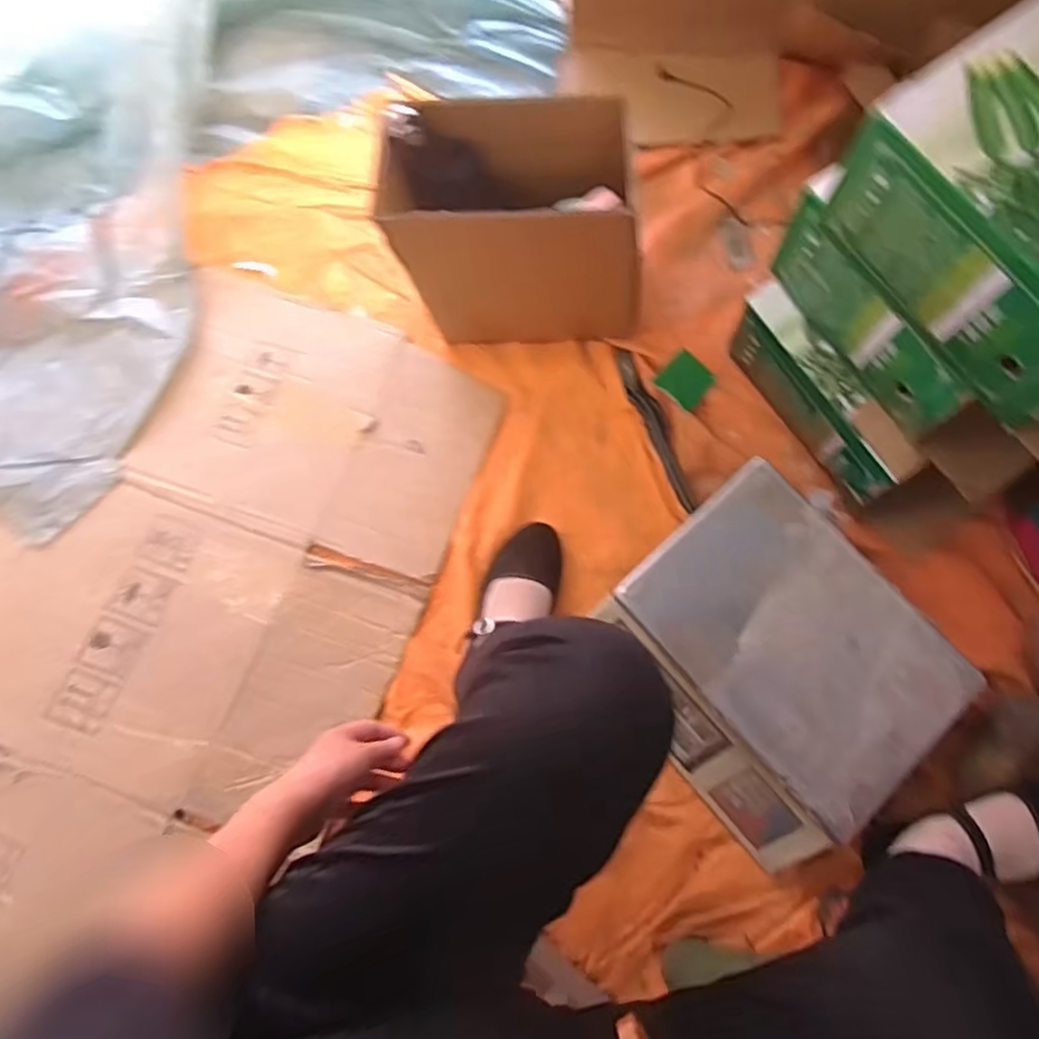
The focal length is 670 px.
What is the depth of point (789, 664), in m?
0.683
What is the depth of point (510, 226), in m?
0.711
